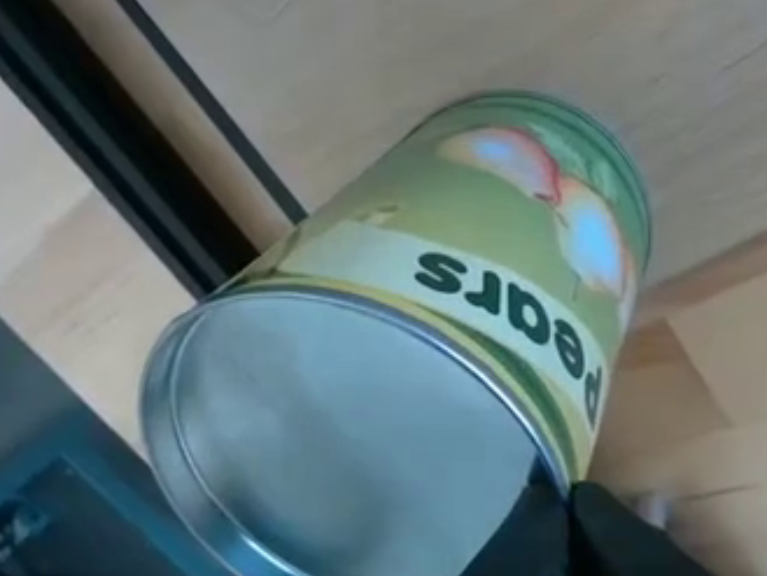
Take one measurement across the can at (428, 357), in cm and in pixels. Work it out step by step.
Physical span ≈ 11.8 cm
Edge pixels: (206, 545), (639, 180)
Span in the image = √((639 - 206)² + (545 - 180)²) = 566 px
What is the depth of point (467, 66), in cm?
17.0
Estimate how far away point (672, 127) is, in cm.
16.6
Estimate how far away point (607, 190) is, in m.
0.154
